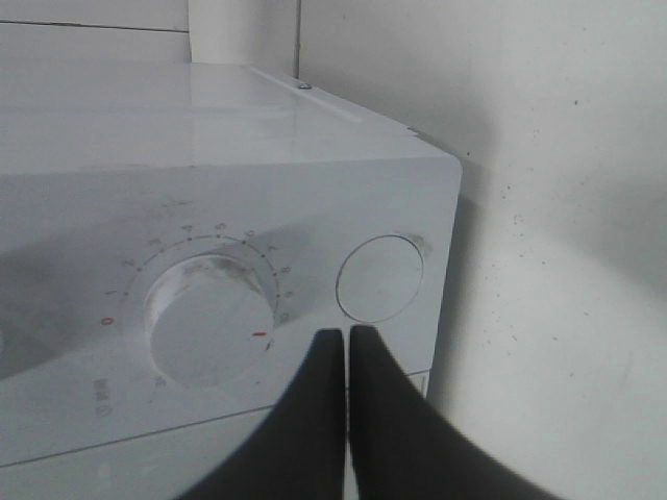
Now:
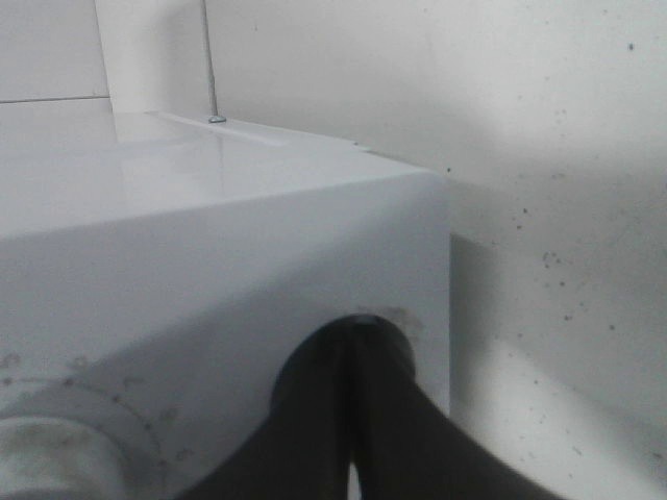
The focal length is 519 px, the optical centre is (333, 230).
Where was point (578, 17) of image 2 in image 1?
[554, 76]
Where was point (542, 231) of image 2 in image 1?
[516, 202]
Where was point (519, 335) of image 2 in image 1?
[493, 266]
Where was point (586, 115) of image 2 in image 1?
[549, 135]
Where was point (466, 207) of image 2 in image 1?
[475, 180]
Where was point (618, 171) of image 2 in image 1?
[559, 172]
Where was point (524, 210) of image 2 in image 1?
[508, 187]
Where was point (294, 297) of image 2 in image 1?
[360, 218]
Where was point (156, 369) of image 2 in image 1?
[284, 244]
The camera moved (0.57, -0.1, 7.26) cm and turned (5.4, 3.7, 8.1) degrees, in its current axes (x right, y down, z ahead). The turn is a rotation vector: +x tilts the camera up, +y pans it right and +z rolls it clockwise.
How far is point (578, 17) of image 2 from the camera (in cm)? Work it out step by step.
Same point in image 1: (554, 76)
Lens distortion: small
Without the rotation = (554, 76) rotated by (-5.4, -3.7, -8.1) degrees = (491, 105)
Parallax in y = 105 - 17 = 88 px
Pixels from centre = 105 - 230 = -125 px
Depth = (focal length * move down - pixels from centre * move ahead) / parallax = (519 * (-0.1) - (-125) * 7.26) / 88 = (-51.9 - (-907.5)) / 88 = 855.6 / 88 = 9.7 cm
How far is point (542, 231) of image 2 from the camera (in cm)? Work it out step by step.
Same point in image 1: (516, 202)
Lens distortion: small
Without the rotation = (516, 202) rotated by (-5.4, -3.7, -8.1) degrees = (477, 228)
Parallax in x = 477 - 542 = -65 px
Pixels from centre = 477 - 333 = 144 px
Depth = (focal length * move right - pixels from centre * move ahead) / parallax = (519 * 0.57 - 144 * 7.26) / (-65) = (295.83 - 1045.44) / (-65) = -749.61 / (-65) = 11.5 cm
